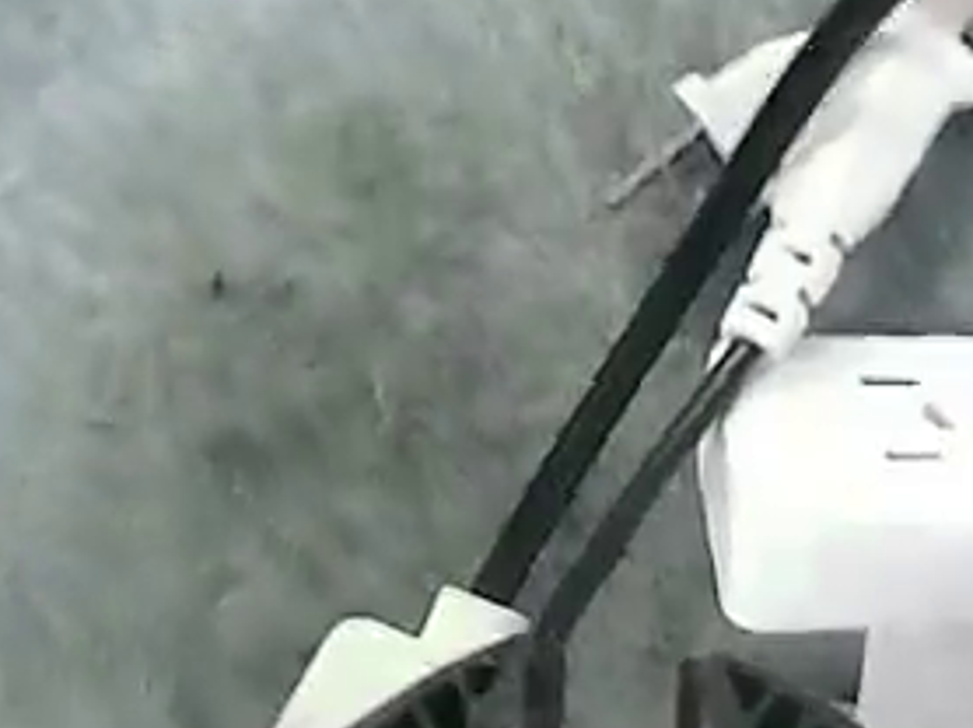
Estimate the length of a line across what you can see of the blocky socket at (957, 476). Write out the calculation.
Physical size ~ 3.3 cm
Edge pixels: (951, 338), (964, 621)
Apparent size = sqrt((964 - 951)**2 + (621 - 338)**2) = 283 px
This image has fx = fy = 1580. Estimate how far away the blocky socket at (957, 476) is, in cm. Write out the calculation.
Depth = focal length * physical size / apparent size = 1580 * 3.3 / 283 = 18.4 cm
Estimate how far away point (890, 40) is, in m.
0.187
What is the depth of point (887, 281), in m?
0.211
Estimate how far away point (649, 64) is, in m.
0.223
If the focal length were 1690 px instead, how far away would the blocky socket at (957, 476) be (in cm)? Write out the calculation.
Depth = focal length * physical size / apparent size = 1690 * 3.3 / 283 = 19.7 cm
